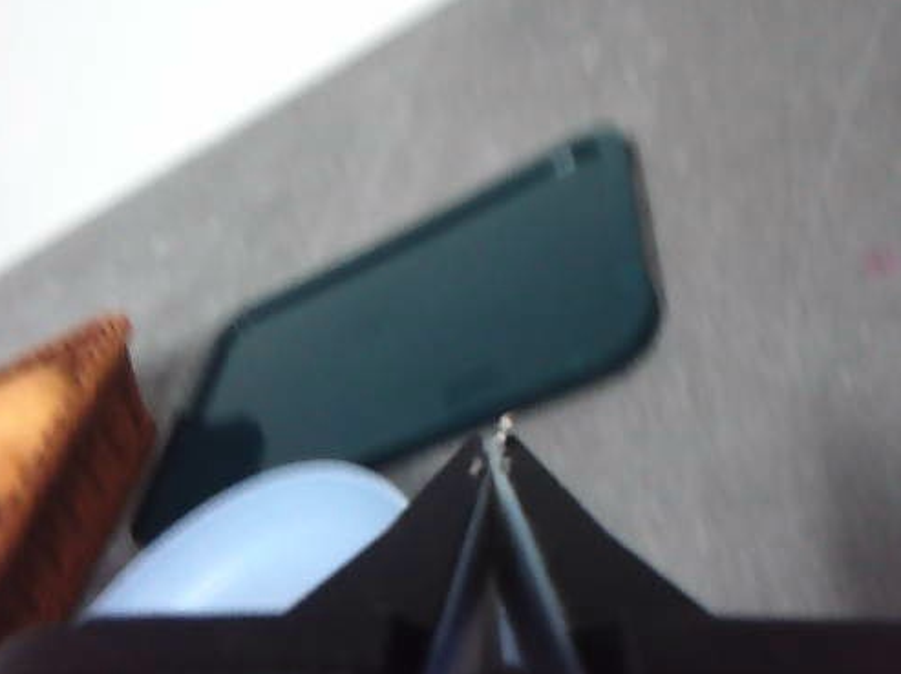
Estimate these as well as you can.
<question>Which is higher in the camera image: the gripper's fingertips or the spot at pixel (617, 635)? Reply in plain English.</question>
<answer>The gripper's fingertips are higher in the camera image.</answer>
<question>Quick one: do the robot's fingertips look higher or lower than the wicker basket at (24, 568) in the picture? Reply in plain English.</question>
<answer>The robot's fingertips are higher in the picture.</answer>
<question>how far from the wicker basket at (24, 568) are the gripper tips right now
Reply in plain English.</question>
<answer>From the fingertips, the distance to the wicker basket at (24, 568) comes to 31.3cm.</answer>
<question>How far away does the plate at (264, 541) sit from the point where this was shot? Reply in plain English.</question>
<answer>The camera depth at the plate at (264, 541) is 32.5cm.</answer>
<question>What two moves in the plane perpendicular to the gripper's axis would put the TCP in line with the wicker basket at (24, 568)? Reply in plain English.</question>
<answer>In the end effector's frame, pointing the fingers straight at the wicker basket at (24, 568) calls for a shift of 19.8cm to the left and 16.2cm down.</answer>
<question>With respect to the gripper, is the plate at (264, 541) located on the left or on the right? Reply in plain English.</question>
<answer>To bring the tool in line with the plate at (264, 541), nudge it left.</answer>
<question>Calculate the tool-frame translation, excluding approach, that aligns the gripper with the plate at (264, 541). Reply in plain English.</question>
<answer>The sideways and vertical offset from the gripper's axis to the plate at (264, 541) is 9.0cm to the left and 13.5cm down.</answer>
